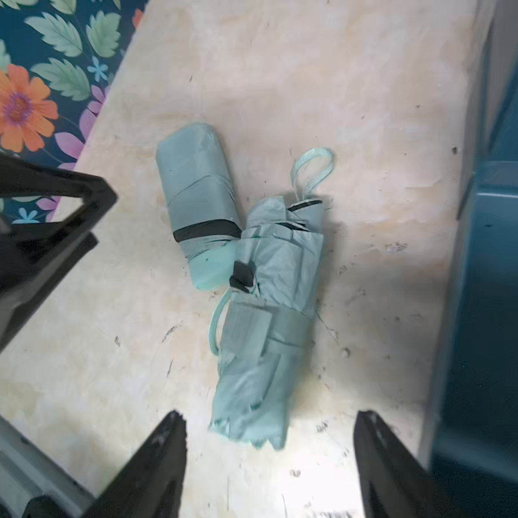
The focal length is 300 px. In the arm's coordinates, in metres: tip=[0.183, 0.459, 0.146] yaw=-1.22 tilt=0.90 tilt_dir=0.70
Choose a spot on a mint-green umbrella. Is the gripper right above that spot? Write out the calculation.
Mint-green umbrella: pixel (270, 330)
Where the gripper would land: (336, 404)
Error right in the image ~ -0.029 m
Error up in the image ~ 0.042 m
Image right, in the arm's axes = (cos(yaw), sin(yaw)) = (cos(-1.22), sin(-1.22)) = (0.344, -0.939)
Image up, in the arm's axes = (-sin(yaw), cos(yaw)) = (0.939, 0.344)
Move = error right * image right + error up * image up = -0.029 * (0.344, -0.939) + 0.042 * (0.939, 0.344) = (0.029, 0.042) m
New position = tip + move = (0.183, 0.459) + (0.029, 0.042) = (0.212, 0.501) m
Distance to move = sqrt(0.029**2 + 0.042**2) = 0.051 m
Lined up (within 0.02 m)? 0.051 >= 0.02, so no
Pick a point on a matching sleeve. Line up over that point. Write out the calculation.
Matching sleeve: pixel (196, 183)
Where the gripper would land: (336, 404)
Error right in the image ~ -0.108 m
Error up in the image ~ 0.175 m
Image right, in the arm's axes = (cos(yaw), sin(yaw)) = (cos(-1.22), sin(-1.22)) = (0.344, -0.939)
Image up, in the arm's axes = (-sin(yaw), cos(yaw)) = (0.939, 0.344)
Move = error right * image right + error up * image up = -0.108 * (0.344, -0.939) + 0.175 * (0.939, 0.344) = (0.127, 0.162) m
New position = tip + move = (0.183, 0.459) + (0.127, 0.162) = (0.310, 0.621) m
Distance to move = sqrt(0.127**2 + 0.162**2) = 0.206 m
Lined up already (within 0.02 m)? 0.206 >= 0.02, so no
